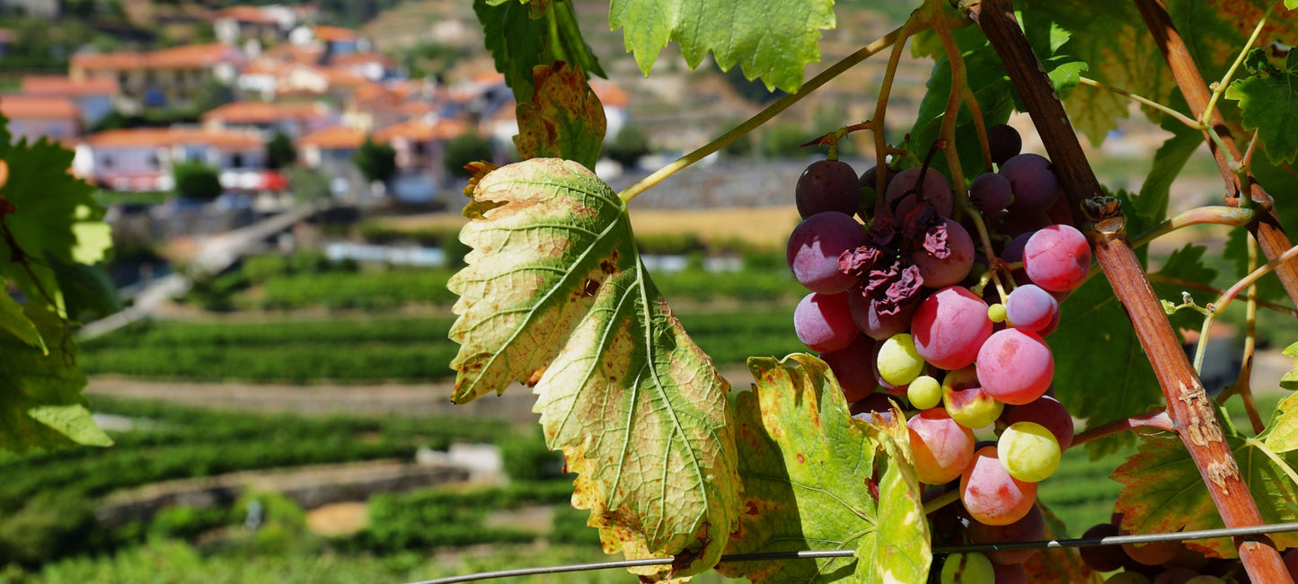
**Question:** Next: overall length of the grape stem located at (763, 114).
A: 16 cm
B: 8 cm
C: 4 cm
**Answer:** B

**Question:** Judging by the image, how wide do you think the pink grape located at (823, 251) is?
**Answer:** 2 cm

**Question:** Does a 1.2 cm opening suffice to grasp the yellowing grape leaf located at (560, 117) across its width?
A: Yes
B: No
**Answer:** B

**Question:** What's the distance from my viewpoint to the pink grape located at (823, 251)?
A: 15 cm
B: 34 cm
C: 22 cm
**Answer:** B

